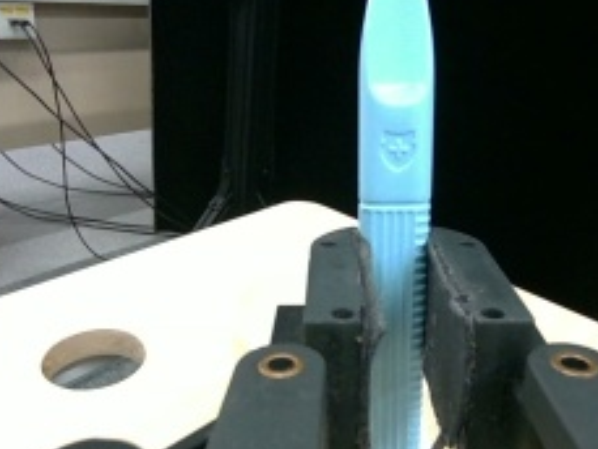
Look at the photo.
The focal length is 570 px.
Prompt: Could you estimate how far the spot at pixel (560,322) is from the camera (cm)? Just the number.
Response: 36.2

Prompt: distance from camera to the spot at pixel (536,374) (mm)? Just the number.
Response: 66

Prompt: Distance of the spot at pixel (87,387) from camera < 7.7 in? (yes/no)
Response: no

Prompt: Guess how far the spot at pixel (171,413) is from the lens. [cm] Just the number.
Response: 26.6

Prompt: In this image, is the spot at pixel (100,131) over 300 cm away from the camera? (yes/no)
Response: no

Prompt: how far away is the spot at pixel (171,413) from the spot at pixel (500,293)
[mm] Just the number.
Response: 219

